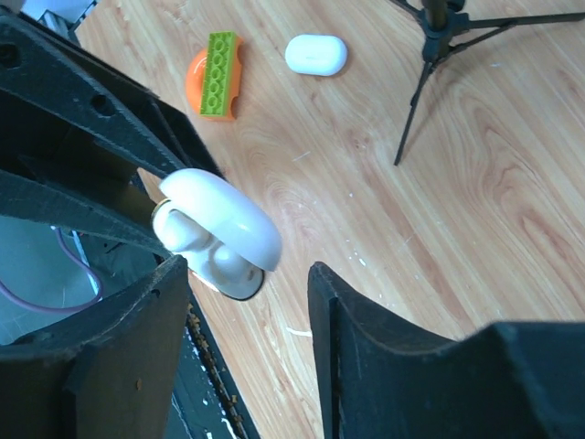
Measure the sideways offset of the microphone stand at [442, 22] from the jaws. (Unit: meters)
0.142 right
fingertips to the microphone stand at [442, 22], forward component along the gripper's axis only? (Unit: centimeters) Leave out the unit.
22.1
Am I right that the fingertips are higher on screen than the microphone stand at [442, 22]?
no
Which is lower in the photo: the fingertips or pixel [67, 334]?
pixel [67, 334]
